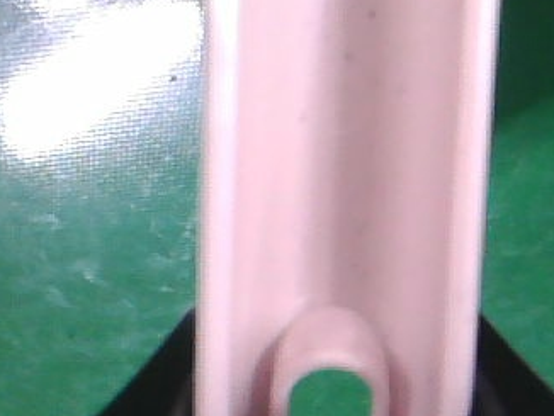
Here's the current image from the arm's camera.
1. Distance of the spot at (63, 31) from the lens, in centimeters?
About 17 cm.
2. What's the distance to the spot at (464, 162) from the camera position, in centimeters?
About 10 cm.
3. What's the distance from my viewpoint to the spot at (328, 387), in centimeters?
About 20 cm.
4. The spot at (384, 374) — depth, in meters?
About 0.10 m.
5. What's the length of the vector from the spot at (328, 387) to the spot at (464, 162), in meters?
About 0.12 m.
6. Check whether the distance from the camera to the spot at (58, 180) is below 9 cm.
No.
